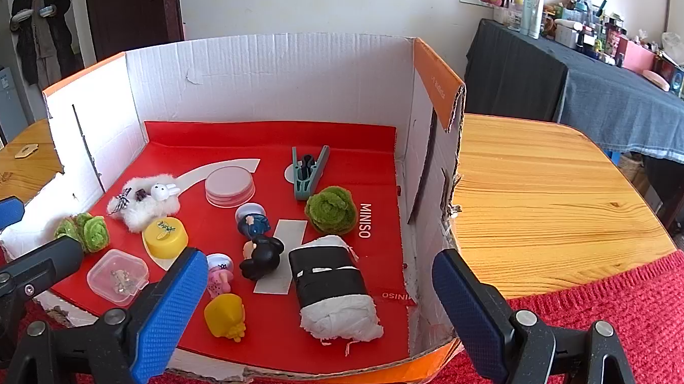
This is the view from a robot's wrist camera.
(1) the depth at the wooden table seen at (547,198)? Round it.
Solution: 9 inches
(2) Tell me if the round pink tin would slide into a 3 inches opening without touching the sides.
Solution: yep
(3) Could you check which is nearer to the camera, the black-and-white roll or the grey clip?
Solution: the black-and-white roll
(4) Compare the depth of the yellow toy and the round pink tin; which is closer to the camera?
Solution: the yellow toy
